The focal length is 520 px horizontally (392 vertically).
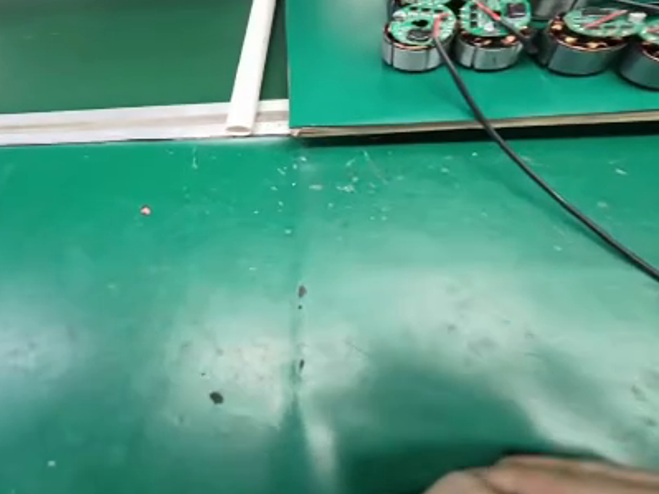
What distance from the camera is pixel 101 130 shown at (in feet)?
1.236

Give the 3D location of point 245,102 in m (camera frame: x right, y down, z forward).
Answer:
(-0.060, -0.137, 0.353)

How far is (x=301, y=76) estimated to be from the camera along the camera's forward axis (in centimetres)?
32.5

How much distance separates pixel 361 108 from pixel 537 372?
19.9 cm

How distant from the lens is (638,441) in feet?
0.988

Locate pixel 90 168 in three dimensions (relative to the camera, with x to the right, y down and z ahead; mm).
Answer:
(-180, -75, 368)

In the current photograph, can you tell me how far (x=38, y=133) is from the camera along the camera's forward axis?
14.96 inches

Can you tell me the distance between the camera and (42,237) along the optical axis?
1.162 feet

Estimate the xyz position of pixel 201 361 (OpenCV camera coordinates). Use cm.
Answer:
(-7.3, 8.0, 32.2)

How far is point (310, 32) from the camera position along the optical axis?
0.343 metres

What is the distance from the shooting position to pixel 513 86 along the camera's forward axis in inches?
11.88

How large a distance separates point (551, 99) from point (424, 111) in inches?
2.77

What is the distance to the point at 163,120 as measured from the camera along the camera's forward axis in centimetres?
37.6

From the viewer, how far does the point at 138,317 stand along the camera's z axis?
0.333 meters

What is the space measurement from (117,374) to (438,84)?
29.1 cm
